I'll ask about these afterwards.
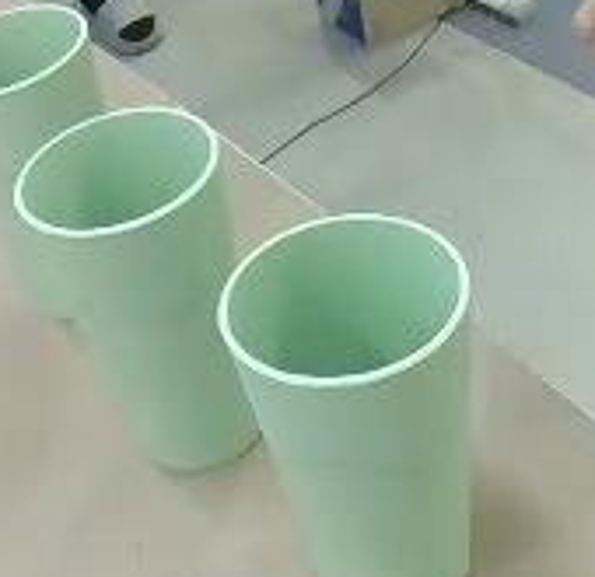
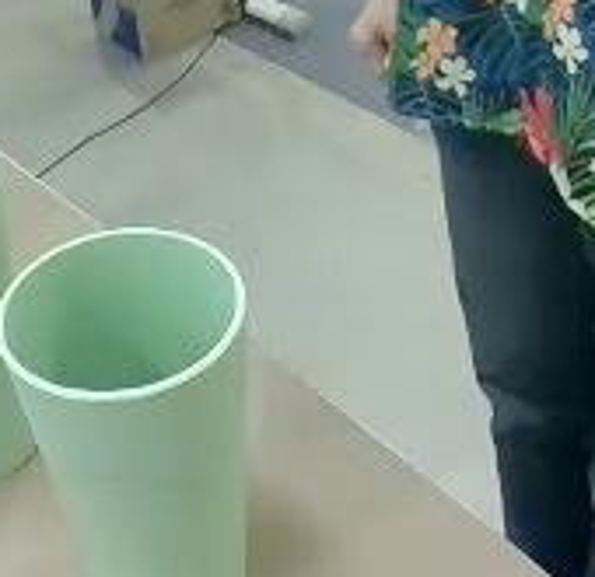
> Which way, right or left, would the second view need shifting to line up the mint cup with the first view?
right
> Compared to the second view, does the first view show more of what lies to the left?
yes
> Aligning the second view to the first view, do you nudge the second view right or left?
right
